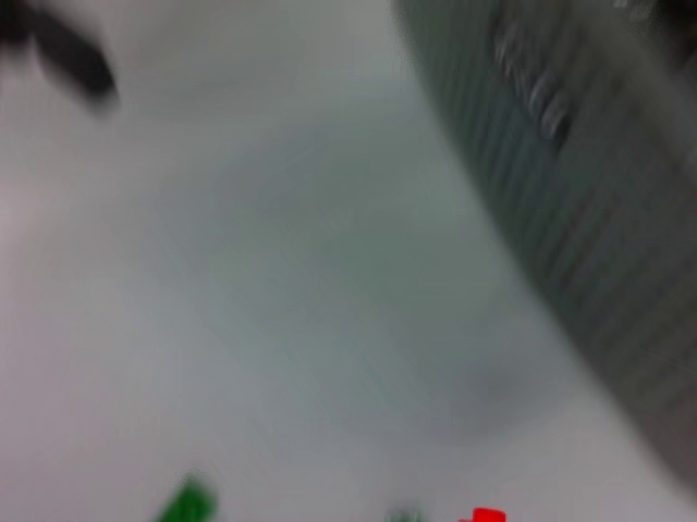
estimated 3D distance, point 240,114 to point 398,411 ... 0.197 m.
point 398,411 depth (from camera) ... 0.319 m.
sensor-to-point 315,127 distance ... 0.385 m.
distance camera to point 361,299 ... 0.343 m.
point 97,207 observed depth ... 0.372 m.
point 240,114 depth from viewpoint ... 0.391 m.
point 263,295 depth estimate ... 0.346 m.
